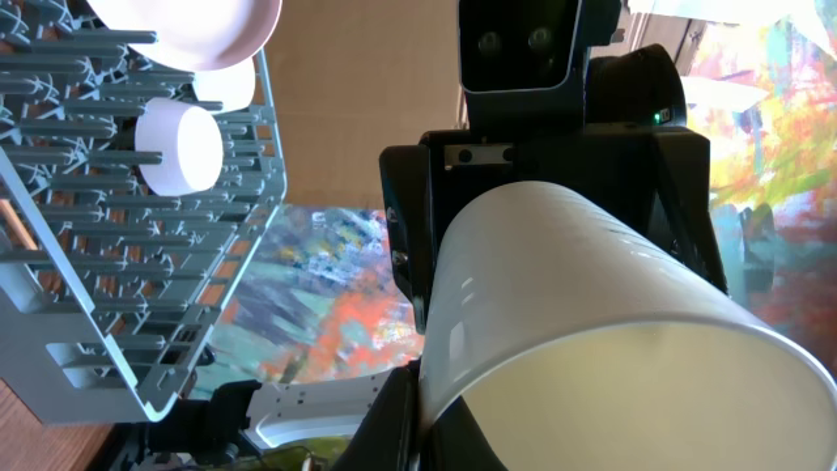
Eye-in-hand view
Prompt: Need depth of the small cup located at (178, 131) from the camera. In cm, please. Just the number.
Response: 45.4

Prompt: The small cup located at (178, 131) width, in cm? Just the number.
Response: 9.6

